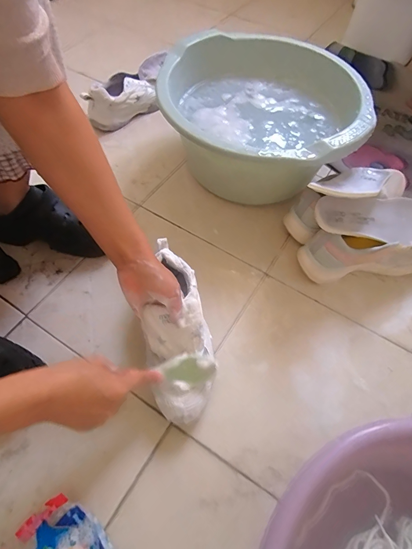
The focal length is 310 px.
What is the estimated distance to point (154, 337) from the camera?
434 mm

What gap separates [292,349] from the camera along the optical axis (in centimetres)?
51.7

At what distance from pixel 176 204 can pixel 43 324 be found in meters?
0.336

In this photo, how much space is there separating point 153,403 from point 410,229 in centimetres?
50.3

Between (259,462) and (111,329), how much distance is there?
11.76 inches

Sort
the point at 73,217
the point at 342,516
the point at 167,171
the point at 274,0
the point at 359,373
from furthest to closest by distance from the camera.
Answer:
the point at 274,0 → the point at 167,171 → the point at 73,217 → the point at 359,373 → the point at 342,516

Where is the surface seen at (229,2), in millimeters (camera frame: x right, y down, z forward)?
(114, -1296, 1498)

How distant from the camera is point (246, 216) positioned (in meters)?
0.653

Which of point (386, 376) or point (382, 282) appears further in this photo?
point (382, 282)

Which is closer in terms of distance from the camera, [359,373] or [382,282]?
[359,373]

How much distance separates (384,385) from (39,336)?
1.822 ft

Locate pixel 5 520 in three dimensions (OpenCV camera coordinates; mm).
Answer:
(-250, 307, 393)

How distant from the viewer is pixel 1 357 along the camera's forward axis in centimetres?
42.7

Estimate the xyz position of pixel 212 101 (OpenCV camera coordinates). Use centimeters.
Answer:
(1.4, -37.4, 67.8)

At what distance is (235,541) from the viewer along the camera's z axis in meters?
0.388

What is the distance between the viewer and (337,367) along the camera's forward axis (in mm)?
504

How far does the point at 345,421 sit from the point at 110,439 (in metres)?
0.339

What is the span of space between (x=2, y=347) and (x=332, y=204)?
21.26 inches

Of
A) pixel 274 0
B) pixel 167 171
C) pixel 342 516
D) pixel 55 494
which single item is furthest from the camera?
pixel 274 0

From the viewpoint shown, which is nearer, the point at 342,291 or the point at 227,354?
the point at 227,354

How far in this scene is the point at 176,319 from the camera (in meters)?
0.413

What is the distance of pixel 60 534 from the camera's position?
38.6 centimetres

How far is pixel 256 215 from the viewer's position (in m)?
0.652
